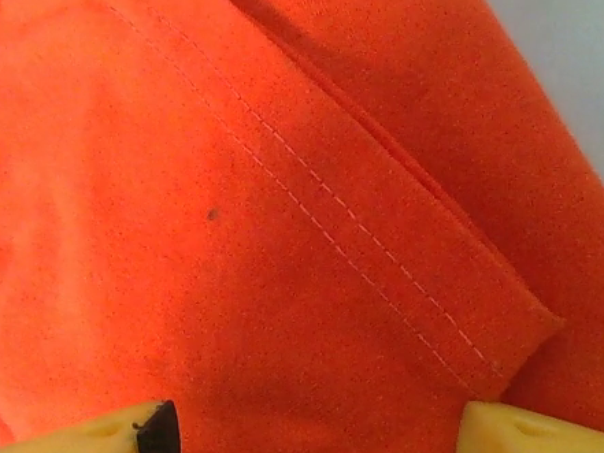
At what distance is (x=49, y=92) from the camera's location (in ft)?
0.418

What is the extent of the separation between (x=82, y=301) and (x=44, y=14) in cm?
7.0

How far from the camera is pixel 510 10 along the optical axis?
0.313ft

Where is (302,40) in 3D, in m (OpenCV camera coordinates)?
(0.000, -0.035, 0.100)

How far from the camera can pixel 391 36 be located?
0.093 meters

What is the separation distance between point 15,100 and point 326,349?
99mm

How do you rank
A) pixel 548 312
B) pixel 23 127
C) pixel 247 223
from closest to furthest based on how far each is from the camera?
pixel 548 312
pixel 247 223
pixel 23 127

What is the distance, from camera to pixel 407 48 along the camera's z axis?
0.302ft

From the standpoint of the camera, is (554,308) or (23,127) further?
(23,127)

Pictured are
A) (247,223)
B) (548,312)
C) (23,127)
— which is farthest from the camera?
(23,127)

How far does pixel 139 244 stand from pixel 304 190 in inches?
1.50

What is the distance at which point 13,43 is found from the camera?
13.4 centimetres

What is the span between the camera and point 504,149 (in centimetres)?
8.6

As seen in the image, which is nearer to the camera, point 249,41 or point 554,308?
point 554,308

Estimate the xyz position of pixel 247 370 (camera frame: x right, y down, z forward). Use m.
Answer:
(-0.010, 0.026, 0.098)

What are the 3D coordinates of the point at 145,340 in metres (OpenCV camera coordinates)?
(-0.031, 0.023, 0.108)

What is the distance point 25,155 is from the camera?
0.131 metres

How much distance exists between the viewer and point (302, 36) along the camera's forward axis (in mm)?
100

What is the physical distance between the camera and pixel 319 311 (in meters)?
0.095

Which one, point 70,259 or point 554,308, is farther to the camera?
point 70,259

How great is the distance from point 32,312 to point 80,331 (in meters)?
0.017

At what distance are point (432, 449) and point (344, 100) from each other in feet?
0.202
